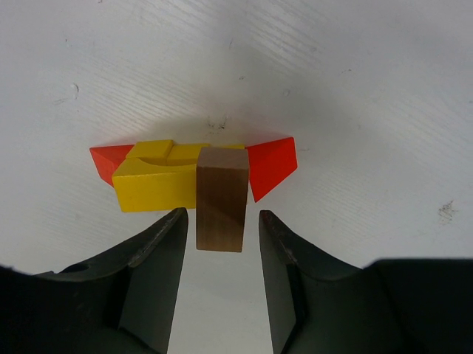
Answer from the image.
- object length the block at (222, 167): 5 centimetres
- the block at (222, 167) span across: 2 centimetres
